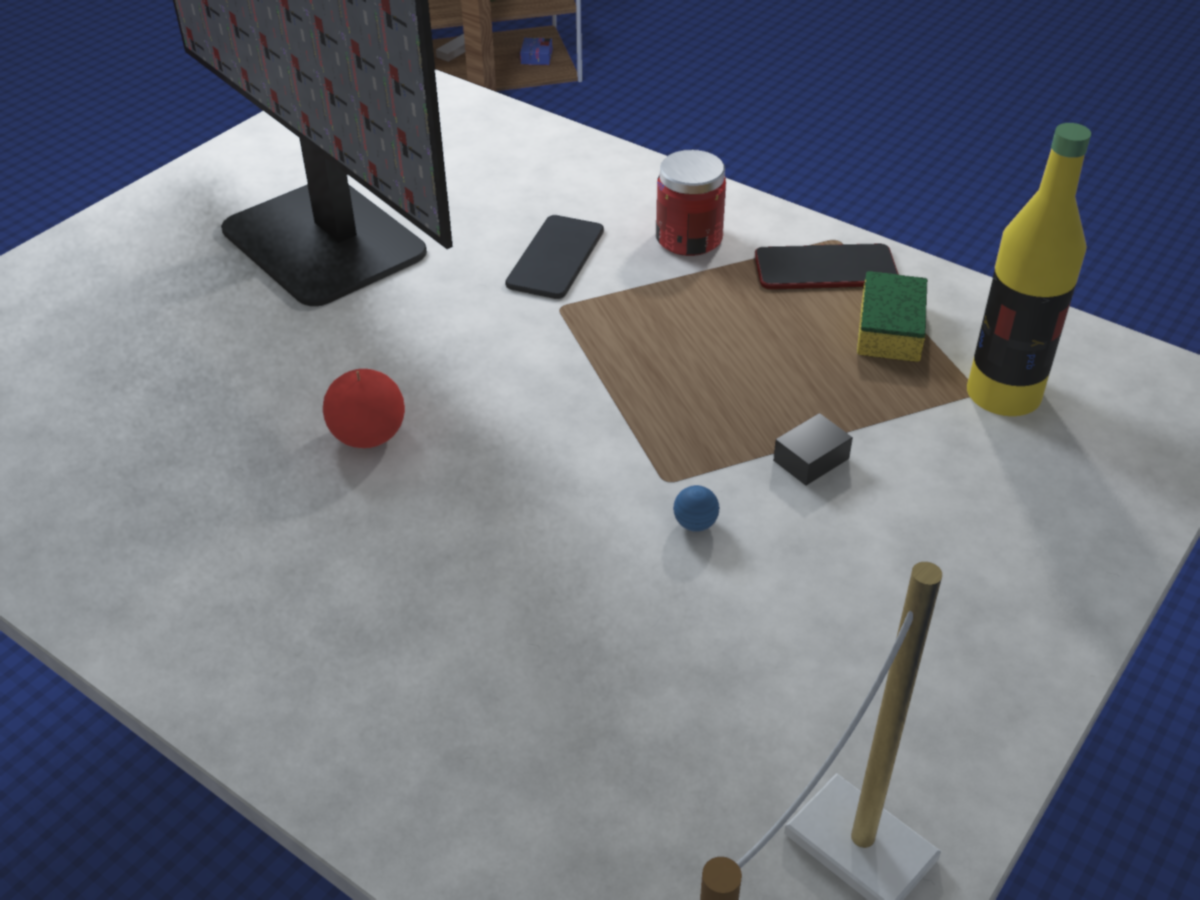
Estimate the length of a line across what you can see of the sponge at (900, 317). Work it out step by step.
True span ≈ 6.6 cm
Opposite edges: (861, 313), (925, 320)
Apparent span = sqrt((925 - 861)^2 + (320 - 313)^2) = 64 px
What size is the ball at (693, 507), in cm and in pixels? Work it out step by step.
True span ≈ 4.2 cm
Opposite edges: (675, 498), (716, 518)
Apparent span = sqrt((716 - 675)^2 + (518 - 498)^2) = 46 px
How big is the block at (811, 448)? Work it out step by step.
True span ≈ 6.9 cm
Opposite edges: (782, 467), (842, 430)
Apparent span = sqrt((842 - 782)^2 + (467 - 430)^2) = 70 px
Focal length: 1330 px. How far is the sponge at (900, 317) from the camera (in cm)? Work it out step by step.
Distance from the camera = focal length * true span / apparent span = 1330 * 6.6 / 64 = 137.2 cm
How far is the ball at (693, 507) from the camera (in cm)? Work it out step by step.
Distance from the camera = focal length * true span / apparent span = 1330 * 4.2 / 46 = 121.4 cm
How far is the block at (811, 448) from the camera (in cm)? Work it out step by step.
Distance from the camera = focal length * true span / apparent span = 1330 * 6.9 / 70 = 131.1 cm
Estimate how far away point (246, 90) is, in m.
1.540
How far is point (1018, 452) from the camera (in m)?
1.307
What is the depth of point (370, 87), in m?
1.295
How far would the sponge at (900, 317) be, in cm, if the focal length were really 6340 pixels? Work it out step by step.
Distance from the camera = focal length * true span / apparent span = 6340 * 6.6 / 64 = 653.8 cm
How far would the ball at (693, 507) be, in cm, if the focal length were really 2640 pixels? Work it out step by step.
Distance from the camera = focal length * true span / apparent span = 2640 * 4.2 / 46 = 241.0 cm
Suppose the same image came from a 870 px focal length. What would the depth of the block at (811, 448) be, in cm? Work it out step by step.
Distance from the camera = focal length * true span / apparent span = 870 * 6.9 / 70 = 85.8 cm
